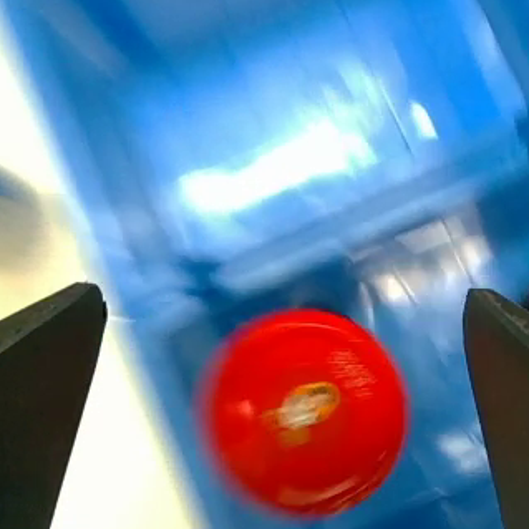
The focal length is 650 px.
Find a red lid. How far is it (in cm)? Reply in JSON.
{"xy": [302, 403], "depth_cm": 21.2}
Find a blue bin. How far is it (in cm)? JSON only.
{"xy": [320, 90], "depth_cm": 36.8}
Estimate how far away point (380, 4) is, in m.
0.37
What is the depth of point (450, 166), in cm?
25.1
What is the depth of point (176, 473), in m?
0.35
